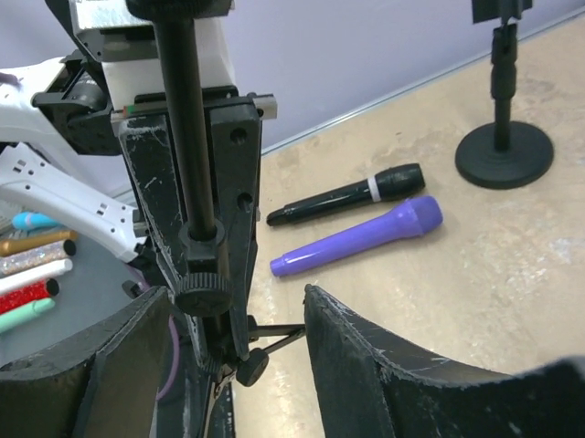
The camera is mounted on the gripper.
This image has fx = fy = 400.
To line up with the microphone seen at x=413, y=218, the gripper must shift right.
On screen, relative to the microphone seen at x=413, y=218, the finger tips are lower.
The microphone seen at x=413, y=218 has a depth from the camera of 48.9cm.
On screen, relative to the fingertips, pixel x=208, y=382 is lower.
